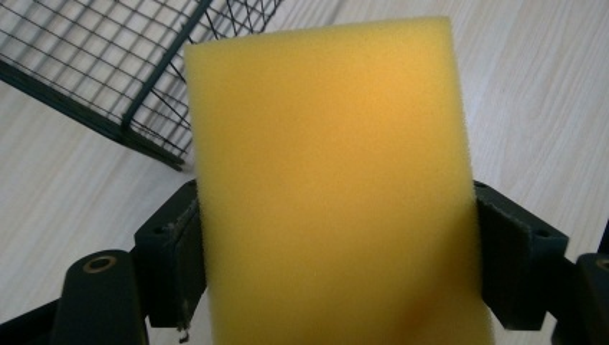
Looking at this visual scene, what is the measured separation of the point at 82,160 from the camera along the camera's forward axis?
18.5cm

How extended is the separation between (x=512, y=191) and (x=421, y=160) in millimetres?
166

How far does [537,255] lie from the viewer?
0.214 ft

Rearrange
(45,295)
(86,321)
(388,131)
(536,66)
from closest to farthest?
1. (86,321)
2. (388,131)
3. (45,295)
4. (536,66)

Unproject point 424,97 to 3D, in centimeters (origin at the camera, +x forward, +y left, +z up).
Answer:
(7.3, -2.8, 1.8)

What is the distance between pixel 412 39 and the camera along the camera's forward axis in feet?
0.236

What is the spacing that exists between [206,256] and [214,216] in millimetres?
12

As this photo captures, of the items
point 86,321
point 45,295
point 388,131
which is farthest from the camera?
point 45,295

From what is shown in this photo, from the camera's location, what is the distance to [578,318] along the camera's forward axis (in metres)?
0.061

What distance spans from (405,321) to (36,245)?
0.207 m

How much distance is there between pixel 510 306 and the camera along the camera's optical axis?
0.070 m

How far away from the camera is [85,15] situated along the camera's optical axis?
195 mm

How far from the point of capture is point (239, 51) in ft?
0.235

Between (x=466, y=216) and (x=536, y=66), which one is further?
(x=536, y=66)

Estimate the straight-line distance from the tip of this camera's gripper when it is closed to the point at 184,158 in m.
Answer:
0.113

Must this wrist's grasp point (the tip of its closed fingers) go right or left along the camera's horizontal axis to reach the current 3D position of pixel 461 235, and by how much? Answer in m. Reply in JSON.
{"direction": "right", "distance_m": 0.029}

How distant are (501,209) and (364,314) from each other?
4.1 cm

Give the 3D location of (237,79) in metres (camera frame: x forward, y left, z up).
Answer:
(0.072, 0.015, 0.021)

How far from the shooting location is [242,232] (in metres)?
0.074

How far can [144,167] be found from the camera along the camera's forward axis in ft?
0.613

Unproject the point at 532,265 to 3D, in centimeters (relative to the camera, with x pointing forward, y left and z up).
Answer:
(6.6, -4.8, -2.0)

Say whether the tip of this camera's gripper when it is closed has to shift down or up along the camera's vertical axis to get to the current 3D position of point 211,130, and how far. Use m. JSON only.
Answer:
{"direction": "up", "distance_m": 0.018}

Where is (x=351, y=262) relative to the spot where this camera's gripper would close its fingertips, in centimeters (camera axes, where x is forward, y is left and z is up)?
(-4.0, -0.1, -1.4)

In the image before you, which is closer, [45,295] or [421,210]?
[421,210]

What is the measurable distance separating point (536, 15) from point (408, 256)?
0.237 m

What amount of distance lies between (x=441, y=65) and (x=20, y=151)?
230mm

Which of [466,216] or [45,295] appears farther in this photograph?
[45,295]
